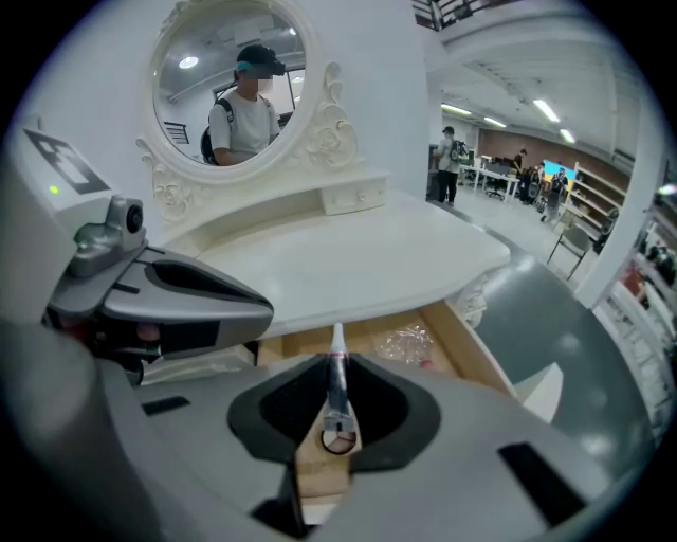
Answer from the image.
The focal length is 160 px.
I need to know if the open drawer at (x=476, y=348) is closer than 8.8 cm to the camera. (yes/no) No.
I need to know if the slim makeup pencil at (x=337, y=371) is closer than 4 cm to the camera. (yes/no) No.
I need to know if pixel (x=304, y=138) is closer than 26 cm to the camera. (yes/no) No.
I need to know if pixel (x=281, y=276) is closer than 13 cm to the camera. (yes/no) No.
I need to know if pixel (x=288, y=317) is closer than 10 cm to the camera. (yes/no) No.
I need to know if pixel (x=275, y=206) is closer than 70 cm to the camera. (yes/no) Yes.
